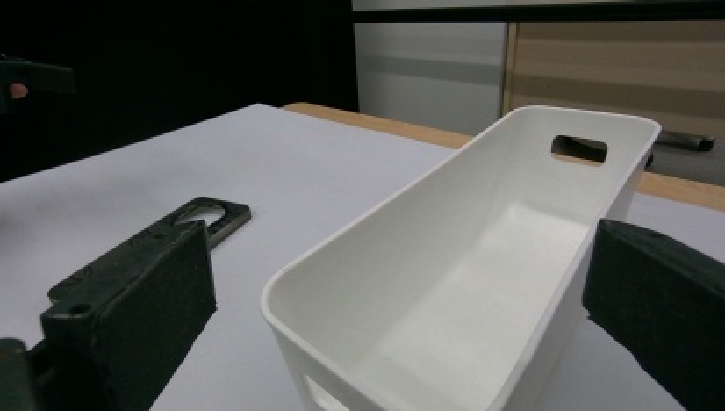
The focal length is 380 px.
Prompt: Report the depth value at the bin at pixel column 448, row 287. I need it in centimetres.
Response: 27.1 cm

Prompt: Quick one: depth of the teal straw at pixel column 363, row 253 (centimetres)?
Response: not in view

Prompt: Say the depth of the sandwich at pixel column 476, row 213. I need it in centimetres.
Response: no sandwich visible

